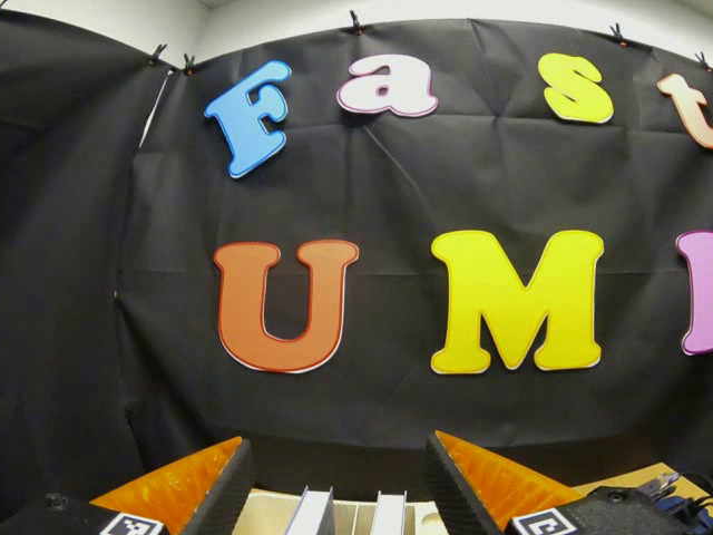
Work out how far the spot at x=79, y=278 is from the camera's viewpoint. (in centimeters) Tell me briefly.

59.3 cm from the camera.

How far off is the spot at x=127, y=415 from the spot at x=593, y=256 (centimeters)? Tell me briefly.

Somewhere around 105.4 cm.

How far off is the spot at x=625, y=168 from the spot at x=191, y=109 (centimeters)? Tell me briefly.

approx 107.5 cm

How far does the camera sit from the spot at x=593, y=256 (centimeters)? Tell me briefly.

Depth: 57.8 cm.

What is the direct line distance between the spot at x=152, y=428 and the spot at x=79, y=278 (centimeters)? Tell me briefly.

41.4 cm or so.

